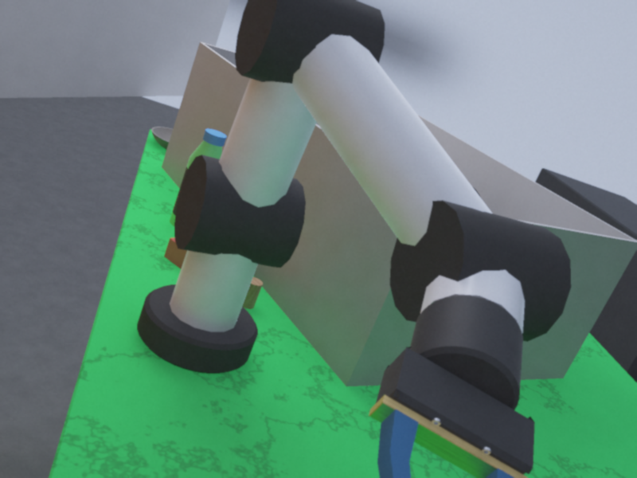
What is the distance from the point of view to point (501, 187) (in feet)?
3.70

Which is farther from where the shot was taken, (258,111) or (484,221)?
(258,111)

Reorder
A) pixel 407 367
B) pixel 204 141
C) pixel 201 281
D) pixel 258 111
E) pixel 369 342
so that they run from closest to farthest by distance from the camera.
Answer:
1. pixel 407 367
2. pixel 258 111
3. pixel 201 281
4. pixel 369 342
5. pixel 204 141

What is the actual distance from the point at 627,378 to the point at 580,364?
0.09 meters

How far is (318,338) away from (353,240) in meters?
0.12

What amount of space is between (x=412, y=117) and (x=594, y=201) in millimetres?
1596

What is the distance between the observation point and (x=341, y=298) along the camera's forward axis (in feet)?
2.61

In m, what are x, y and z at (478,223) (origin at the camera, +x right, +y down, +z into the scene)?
(0.113, -0.011, 0.504)

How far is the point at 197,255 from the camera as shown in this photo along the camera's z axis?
68.5cm

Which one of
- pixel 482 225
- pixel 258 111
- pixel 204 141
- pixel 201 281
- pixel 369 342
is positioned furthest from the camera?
pixel 204 141

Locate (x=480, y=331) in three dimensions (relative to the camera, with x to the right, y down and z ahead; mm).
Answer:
(100, 57, 441)

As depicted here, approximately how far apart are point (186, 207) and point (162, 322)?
0.11 meters

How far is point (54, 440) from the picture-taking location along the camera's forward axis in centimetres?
184.9

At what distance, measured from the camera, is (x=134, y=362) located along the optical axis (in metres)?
0.67

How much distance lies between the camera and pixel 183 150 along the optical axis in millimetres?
1150

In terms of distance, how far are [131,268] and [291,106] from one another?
0.34 m

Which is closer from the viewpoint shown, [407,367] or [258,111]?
[407,367]

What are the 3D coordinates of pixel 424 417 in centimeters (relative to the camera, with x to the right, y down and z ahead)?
(6.1, 10.2, 40.9)

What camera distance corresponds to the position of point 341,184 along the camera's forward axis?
2.670 feet

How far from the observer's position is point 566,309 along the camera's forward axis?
3.047 ft

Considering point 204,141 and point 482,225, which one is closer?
point 482,225

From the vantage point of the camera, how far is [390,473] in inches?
14.79

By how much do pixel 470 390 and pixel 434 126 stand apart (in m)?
0.88
